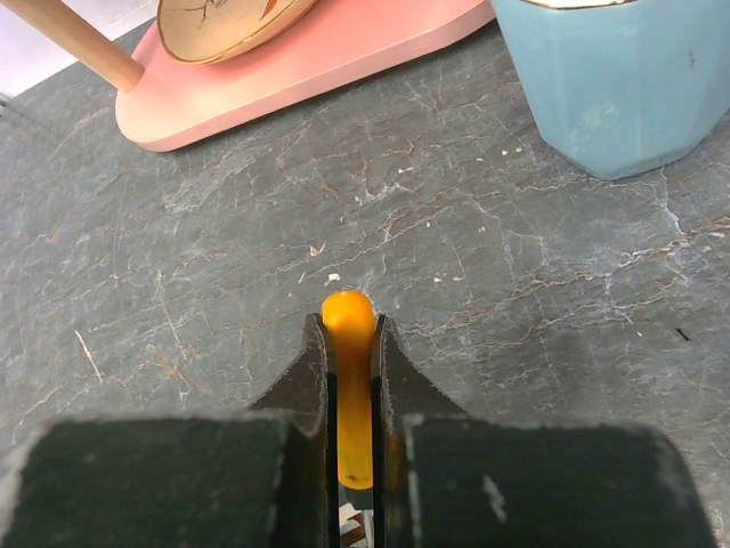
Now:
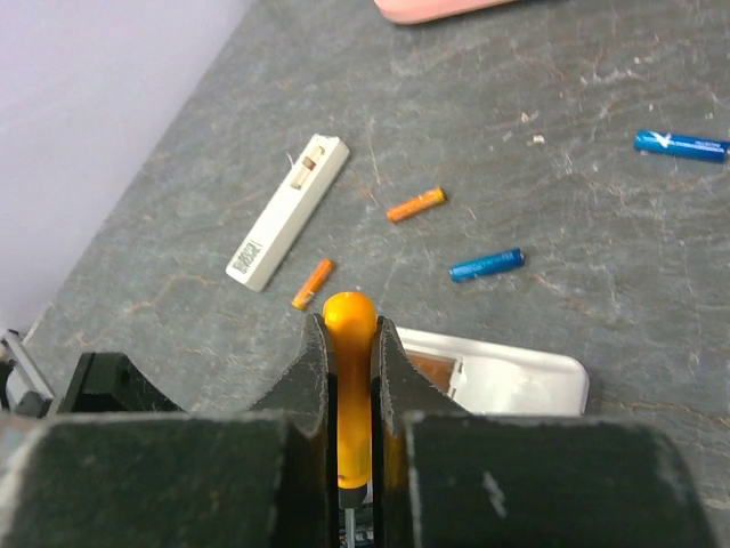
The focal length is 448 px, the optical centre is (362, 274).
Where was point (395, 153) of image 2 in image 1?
[193, 315]
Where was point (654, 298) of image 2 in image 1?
hidden
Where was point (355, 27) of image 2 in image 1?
[115, 156]
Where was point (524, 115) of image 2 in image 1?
[312, 249]
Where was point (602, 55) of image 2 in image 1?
[367, 167]
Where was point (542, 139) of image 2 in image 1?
[337, 277]
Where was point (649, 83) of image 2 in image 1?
[419, 197]
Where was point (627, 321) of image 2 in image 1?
hidden
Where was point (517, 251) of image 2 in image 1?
hidden
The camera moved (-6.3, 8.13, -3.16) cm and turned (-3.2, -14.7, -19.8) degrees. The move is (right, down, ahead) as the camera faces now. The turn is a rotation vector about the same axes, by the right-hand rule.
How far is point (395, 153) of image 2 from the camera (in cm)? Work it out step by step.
Same point in image 1: (193, 315)
Lens distortion: small
Without the rotation = (193, 315) rotated by (3.2, 14.7, 19.8) degrees = (314, 252)
Disparity in y = 252 − 153 = 99 px
Pixels from centre = 252 − 274 = -22 px
Depth = (focal length × move down − pixels from centre × move ahead) ÷ disparity = (448 × 8.13 − (-22) × (-3.16)) ÷ 99 = (3642.24 − 69.52) ÷ 99 = 3572.72 ÷ 99 = 36.1 cm
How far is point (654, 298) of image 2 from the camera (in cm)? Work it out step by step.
Same point in image 1: hidden, so can't triangulate
Depth by eye ≈ 20.9 cm
